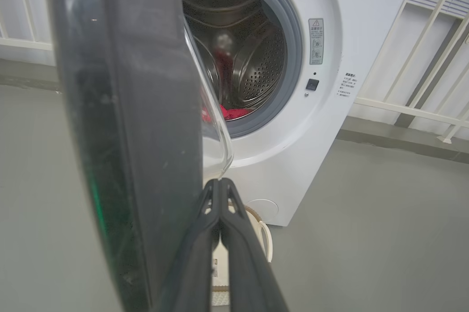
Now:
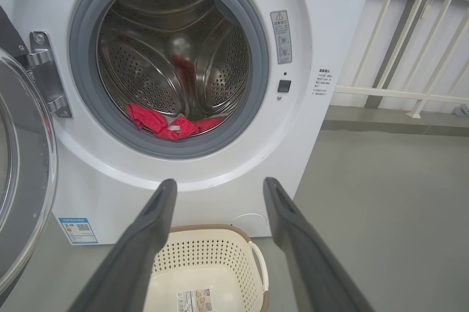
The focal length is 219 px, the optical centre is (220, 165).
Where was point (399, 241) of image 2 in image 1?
[405, 253]
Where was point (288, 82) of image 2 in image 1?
[316, 82]
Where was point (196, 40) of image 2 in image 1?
[238, 38]
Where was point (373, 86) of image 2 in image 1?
[406, 104]
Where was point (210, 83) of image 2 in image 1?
[244, 79]
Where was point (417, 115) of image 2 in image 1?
[448, 140]
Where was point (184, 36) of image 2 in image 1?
[228, 33]
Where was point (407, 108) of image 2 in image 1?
[439, 132]
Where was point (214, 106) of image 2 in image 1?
[245, 100]
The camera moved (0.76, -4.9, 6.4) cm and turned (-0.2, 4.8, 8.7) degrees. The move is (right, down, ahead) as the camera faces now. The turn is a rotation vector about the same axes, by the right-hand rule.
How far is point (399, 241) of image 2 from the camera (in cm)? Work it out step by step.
In image 1: (405, 253)
Lens distortion: too large to triangulate
Estimated depth: about 72.1 cm
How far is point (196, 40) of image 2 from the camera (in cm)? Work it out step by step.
In image 1: (238, 38)
Lens distortion: small
With the camera's turn undone = (238, 38) rotated by (0.2, -4.8, -8.7) degrees = (200, 37)
Parallax in x = 200 - 196 = 4 px, too small to triangulate
Estimated depth: about 65.6 cm
